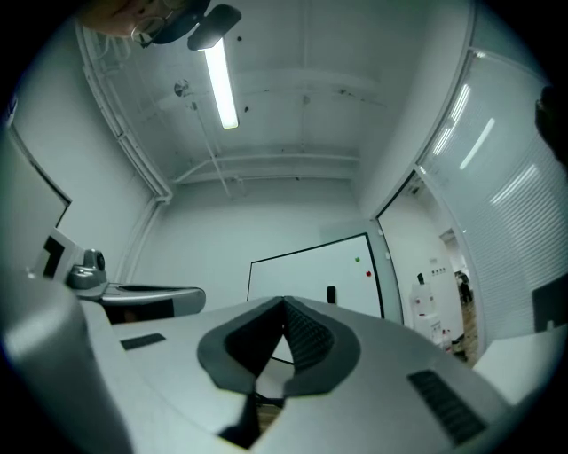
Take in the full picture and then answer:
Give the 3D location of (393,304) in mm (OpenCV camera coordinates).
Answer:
(1502, 1070, 1400)

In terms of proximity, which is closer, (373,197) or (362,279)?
(362,279)

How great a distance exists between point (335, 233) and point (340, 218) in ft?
1.106

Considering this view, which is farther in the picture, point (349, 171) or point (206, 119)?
point (349, 171)

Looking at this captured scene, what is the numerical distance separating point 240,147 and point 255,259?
205.2 cm

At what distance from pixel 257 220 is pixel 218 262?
0.922m

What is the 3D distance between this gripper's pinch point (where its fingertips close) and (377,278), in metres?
0.873

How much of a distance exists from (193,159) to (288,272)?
292.6cm

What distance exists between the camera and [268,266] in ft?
4.346

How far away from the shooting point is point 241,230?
2148 mm

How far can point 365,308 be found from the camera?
0.668 meters

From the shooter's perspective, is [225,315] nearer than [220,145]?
Yes

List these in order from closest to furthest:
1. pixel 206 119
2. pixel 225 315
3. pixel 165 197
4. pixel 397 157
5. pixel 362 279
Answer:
pixel 225 315 → pixel 362 279 → pixel 397 157 → pixel 206 119 → pixel 165 197

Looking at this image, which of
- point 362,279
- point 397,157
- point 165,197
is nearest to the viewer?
point 362,279

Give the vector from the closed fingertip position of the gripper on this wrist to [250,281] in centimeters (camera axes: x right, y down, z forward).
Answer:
(-37.1, 54.3, 128.5)

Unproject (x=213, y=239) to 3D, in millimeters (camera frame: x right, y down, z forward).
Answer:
(-1183, 205, 2056)

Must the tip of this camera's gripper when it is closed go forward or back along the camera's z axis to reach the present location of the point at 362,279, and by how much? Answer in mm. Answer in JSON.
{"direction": "forward", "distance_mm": 650}

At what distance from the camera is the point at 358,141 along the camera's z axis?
6.795ft

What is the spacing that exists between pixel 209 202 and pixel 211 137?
4.033 ft

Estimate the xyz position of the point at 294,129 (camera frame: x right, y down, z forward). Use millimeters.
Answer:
(156, -1672, 1994)

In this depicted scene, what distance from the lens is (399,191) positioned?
1.400 metres

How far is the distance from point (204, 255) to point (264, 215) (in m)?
1.194

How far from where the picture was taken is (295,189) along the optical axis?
8.654 ft

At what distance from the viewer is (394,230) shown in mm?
1781

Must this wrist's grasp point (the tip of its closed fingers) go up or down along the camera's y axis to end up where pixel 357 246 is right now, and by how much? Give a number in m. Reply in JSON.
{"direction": "down", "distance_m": 0.079}

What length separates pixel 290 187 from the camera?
8.719ft

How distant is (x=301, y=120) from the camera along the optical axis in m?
1.844
